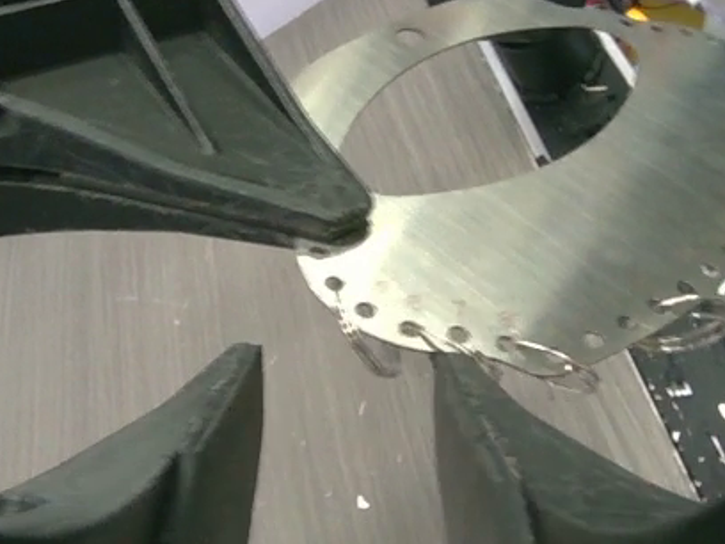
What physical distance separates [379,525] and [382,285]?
1.184 feet

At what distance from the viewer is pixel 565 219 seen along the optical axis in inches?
6.83

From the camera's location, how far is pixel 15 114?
0.15m

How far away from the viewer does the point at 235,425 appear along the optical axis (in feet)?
0.40

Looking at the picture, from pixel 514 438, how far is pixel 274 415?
19.07 inches

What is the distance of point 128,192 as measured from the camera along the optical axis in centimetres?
16.7

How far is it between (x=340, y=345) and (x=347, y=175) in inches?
15.90

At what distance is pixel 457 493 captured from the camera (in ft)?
0.40

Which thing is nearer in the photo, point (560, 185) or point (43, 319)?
point (560, 185)

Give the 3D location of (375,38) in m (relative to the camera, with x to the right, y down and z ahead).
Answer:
(0.004, -0.066, 0.218)

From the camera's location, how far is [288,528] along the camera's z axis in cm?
51.5

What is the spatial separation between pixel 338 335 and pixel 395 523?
0.487 ft

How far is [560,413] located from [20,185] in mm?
363

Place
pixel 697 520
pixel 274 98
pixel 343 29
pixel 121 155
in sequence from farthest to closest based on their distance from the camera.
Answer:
1. pixel 343 29
2. pixel 274 98
3. pixel 121 155
4. pixel 697 520

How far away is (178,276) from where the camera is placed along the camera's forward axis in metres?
0.70

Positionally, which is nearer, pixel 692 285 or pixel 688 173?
pixel 692 285

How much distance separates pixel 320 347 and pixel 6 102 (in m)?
0.43

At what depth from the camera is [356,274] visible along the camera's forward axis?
0.16m

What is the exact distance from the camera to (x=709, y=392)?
1.377ft

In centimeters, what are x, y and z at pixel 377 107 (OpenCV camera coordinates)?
(1.3, -14.3, 66.8)

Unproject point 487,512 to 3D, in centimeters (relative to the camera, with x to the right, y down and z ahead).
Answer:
(1.6, 3.0, 9.5)

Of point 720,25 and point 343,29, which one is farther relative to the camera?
point 343,29

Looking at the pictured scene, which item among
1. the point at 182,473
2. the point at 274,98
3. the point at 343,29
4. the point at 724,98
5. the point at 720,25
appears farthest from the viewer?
the point at 343,29
